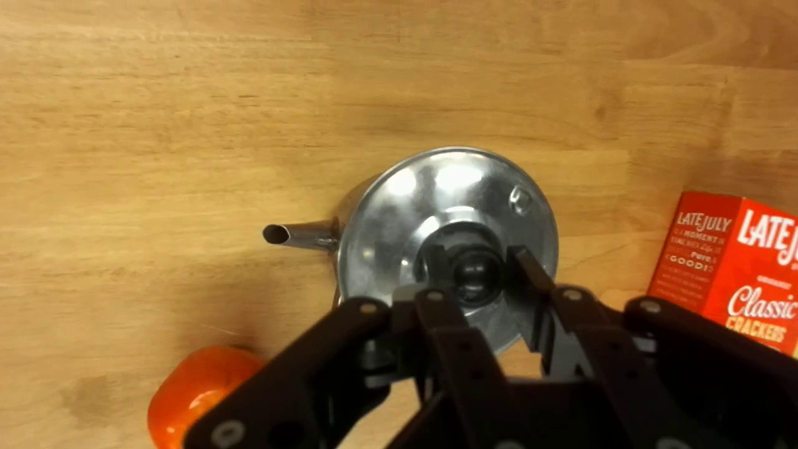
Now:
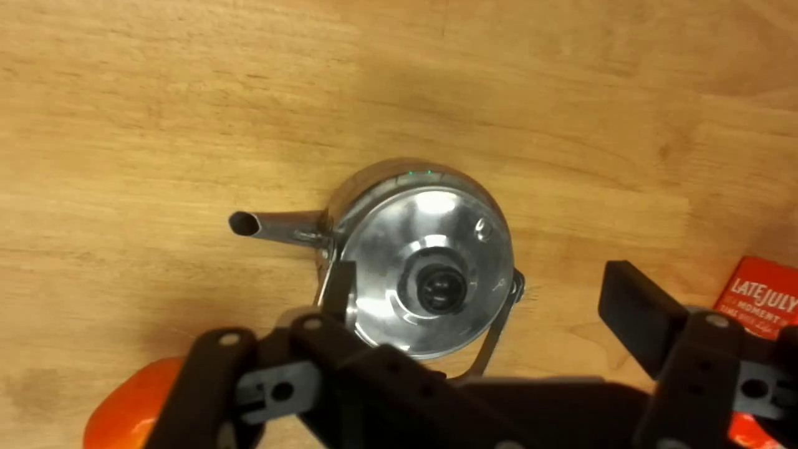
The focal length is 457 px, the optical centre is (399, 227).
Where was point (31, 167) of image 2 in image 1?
[64, 199]
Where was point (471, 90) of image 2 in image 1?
[429, 83]
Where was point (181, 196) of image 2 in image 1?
[196, 207]
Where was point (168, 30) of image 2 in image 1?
[167, 67]
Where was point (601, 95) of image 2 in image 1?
[539, 72]
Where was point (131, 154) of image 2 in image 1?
[149, 177]
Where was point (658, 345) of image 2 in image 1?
on the gripper
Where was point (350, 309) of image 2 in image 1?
moved
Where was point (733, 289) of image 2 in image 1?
[679, 222]
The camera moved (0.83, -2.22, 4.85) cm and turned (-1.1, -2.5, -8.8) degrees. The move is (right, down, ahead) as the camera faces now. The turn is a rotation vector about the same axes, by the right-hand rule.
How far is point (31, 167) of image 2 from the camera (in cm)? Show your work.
In image 1: (64, 199)
Lens distortion: small
Corrected for the turn = (64, 199) rotated by (1.1, 2.5, 8.8) degrees = (101, 143)
Shift in x = 101 - 31 = 70 px
Pixels from centre = 101 - 399 = -298 px
Depth = (focal length * move right - pixels from centre * move ahead) / shift = (457 * 0.83 - (-298) * 4.85) / 70 = (379.31 - (-1445.3)) / 70 = 1824.61 / 70 = 26.1 cm
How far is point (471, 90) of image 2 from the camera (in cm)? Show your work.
In image 1: (429, 83)
Lens distortion: small
Corrected for the turn = (429, 83) rotated by (1.1, 2.5, 8.8) degrees = (472, 81)
Shift in y = 81 - 90 = -9 px, too small to triangulate
Depth by eye ≈ 29.9 cm
